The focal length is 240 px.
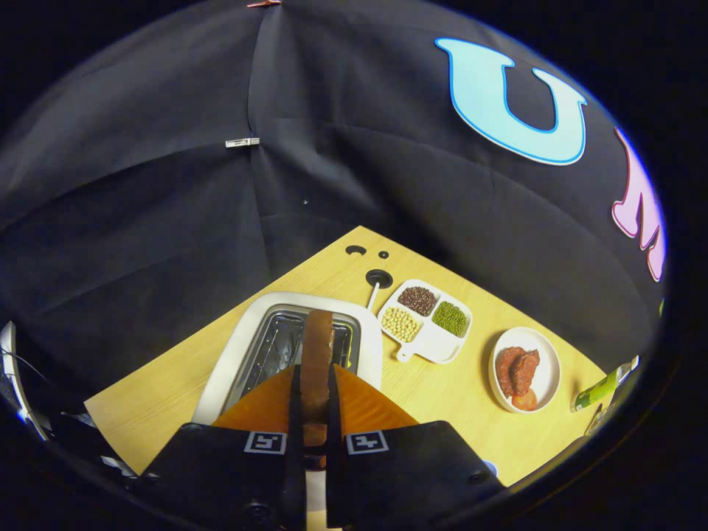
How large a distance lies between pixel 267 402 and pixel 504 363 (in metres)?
0.408

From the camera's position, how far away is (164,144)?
0.385 m

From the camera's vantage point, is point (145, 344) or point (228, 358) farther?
point (145, 344)

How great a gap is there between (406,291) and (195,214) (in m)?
0.604

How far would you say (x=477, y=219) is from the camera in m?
0.489

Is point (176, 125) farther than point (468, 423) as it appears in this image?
Yes

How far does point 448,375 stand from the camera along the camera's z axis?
1.059ft

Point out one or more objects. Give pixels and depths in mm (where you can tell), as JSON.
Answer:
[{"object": "white dish", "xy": [426, 319], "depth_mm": 389}, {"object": "toaster", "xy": [239, 346], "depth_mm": 160}, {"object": "round white plate", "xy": [526, 369]}, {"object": "wooden table", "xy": [164, 405], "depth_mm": 201}]

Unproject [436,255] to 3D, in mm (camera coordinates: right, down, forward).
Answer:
(217, -31, 611)

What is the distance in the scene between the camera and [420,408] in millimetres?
276

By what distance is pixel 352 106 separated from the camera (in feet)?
1.542

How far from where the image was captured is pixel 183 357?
27.3 cm

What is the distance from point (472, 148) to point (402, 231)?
0.315 metres

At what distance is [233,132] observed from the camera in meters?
0.527

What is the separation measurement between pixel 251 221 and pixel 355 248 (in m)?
0.412

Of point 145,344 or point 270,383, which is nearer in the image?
point 270,383

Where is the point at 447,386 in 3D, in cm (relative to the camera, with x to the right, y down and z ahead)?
(15.1, 20.6, 30.9)

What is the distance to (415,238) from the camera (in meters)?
0.622
